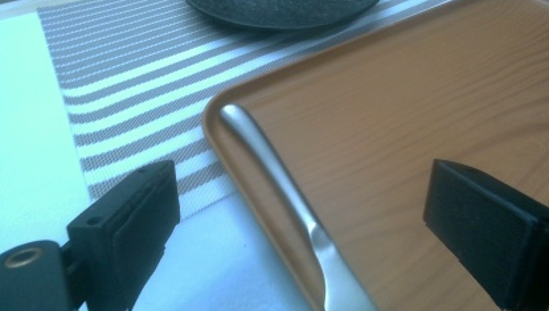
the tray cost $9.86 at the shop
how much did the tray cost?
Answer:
$9.86
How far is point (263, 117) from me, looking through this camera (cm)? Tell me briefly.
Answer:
Maybe 20 centimeters.
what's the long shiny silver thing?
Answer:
a metal utensil, looks like a knife
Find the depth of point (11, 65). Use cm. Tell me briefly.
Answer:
24 centimeters or so.
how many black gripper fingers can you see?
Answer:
two
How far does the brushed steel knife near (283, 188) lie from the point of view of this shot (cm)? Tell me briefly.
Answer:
Estimated at 17 centimeters.
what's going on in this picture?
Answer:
a silver utensil lies along the edge of a brown wood-look tray, with a striped cloth and a dark round object behind it and black gripper fingers on either side.
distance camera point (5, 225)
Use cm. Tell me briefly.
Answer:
I'd estimate 16 centimeters.
